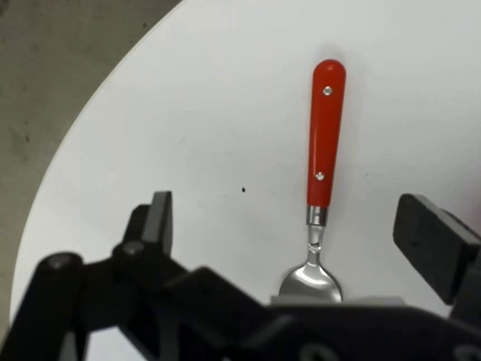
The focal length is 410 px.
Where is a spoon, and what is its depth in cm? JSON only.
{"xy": [310, 282], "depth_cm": 27.4}
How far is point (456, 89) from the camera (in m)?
0.22
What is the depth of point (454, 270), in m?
0.12
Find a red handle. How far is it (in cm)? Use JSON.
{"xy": [330, 74], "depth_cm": 22.5}
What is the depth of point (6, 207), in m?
1.39
